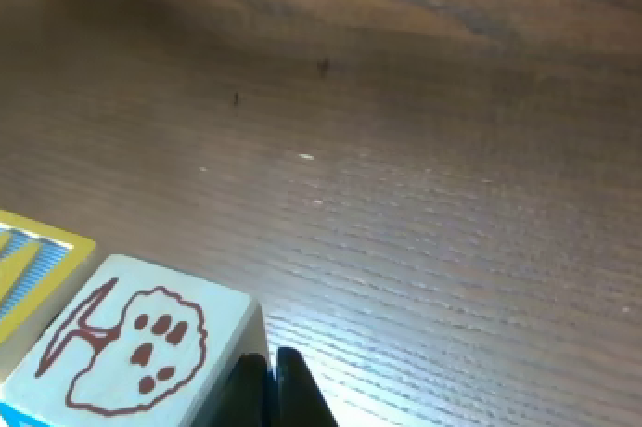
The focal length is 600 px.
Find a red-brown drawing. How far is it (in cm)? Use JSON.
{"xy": [149, 351], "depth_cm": 9.1}
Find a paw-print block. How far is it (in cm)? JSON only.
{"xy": [119, 375], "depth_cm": 8.9}
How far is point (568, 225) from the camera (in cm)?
19.5
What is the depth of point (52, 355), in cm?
9.3
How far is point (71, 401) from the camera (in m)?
0.087
